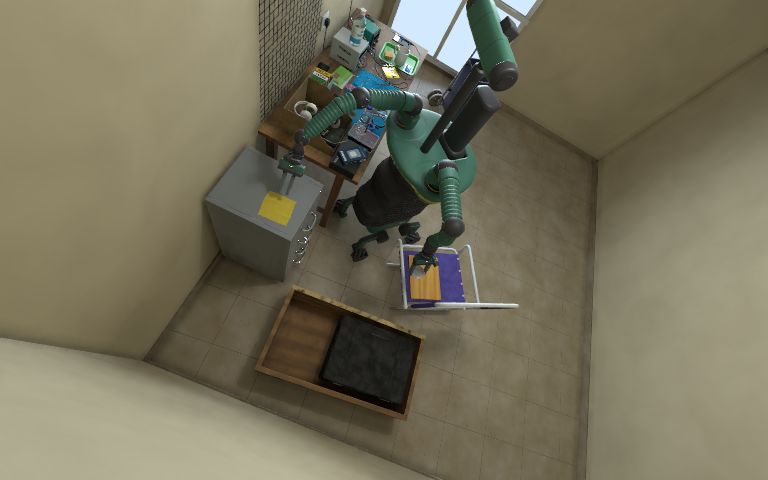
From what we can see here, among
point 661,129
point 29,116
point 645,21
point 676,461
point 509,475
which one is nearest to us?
point 29,116

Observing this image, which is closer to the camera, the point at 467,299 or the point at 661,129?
the point at 467,299

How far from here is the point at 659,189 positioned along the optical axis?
2791mm

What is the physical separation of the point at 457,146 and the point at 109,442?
162.7cm

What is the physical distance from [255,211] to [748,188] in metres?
3.079

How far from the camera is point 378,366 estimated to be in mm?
1951

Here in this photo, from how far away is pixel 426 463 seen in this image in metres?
2.021

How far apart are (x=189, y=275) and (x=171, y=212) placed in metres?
0.619

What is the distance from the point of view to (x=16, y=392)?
1.516ft

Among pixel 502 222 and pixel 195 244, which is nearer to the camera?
pixel 195 244

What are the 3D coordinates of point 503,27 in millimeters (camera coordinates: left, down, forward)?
(-400, -712, 1091)

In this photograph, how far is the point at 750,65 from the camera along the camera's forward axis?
2549mm

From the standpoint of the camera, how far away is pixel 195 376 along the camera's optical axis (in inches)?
71.34

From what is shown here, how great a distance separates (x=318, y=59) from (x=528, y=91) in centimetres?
240.0

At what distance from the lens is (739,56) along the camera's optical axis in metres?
2.582

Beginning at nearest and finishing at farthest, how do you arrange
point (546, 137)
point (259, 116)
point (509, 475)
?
point (259, 116), point (509, 475), point (546, 137)

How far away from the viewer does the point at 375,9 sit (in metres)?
2.943

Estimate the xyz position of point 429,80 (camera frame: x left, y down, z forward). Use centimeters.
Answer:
(-47.8, -167.6, 342.3)

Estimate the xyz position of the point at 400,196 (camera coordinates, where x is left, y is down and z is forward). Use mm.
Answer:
(-93, -246, 1839)

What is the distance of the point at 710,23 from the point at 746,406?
8.880 feet

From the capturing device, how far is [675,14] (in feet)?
8.233

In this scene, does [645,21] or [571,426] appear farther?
[645,21]

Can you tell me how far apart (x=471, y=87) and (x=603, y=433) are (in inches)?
98.06
